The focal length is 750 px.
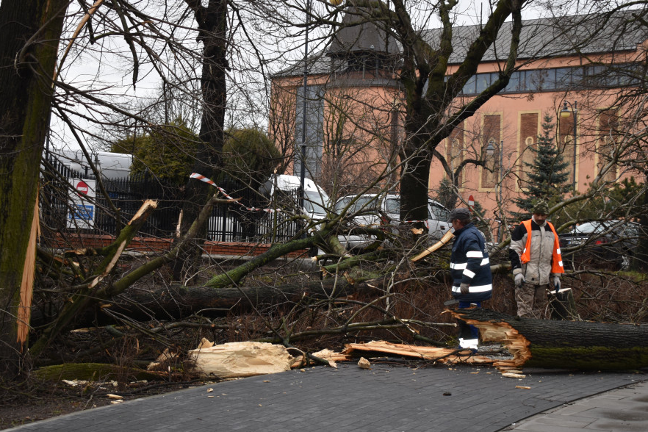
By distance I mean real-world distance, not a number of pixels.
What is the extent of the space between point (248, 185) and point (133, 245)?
2.65 m

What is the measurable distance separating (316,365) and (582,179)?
5377cm

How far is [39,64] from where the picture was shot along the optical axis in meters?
6.49

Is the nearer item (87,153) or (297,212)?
(87,153)

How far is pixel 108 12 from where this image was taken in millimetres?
7232

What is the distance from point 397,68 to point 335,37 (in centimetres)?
190

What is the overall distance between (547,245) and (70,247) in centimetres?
606

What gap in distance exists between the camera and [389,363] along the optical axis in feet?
27.3

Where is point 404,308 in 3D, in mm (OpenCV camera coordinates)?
(1052, 1207, 9837)

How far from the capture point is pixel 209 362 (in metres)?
7.35

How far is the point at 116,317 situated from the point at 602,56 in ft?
51.8

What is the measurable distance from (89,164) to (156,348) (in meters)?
2.43

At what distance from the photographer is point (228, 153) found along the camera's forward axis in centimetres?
1386

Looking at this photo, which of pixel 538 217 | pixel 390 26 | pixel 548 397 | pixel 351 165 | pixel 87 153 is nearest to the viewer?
pixel 548 397

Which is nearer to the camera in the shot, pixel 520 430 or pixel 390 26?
pixel 520 430

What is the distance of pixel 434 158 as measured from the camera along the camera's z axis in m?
46.3

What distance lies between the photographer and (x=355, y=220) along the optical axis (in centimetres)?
1112

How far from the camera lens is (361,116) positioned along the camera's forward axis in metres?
18.7

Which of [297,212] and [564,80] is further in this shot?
[564,80]

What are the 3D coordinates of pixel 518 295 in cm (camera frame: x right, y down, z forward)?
(264, 108, 1025)

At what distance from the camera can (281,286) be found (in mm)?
9265

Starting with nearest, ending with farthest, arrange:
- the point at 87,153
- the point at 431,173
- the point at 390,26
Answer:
the point at 87,153 → the point at 390,26 → the point at 431,173

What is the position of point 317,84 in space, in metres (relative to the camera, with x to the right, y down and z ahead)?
(-0.14, -2.85, 16.24)
